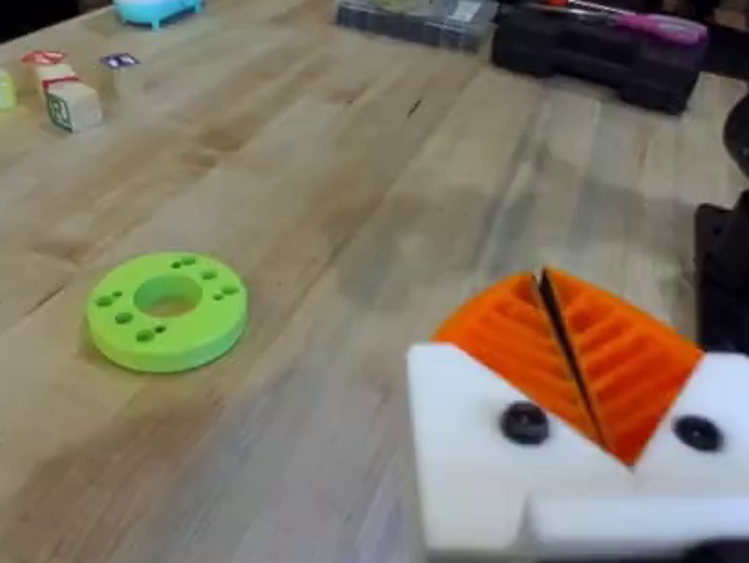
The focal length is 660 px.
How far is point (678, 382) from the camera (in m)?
0.135
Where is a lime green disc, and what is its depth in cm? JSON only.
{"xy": [168, 300], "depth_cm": 40.0}
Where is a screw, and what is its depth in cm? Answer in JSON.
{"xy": [525, 419], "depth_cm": 11.8}
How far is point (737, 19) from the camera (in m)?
1.716
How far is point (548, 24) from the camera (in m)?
0.755
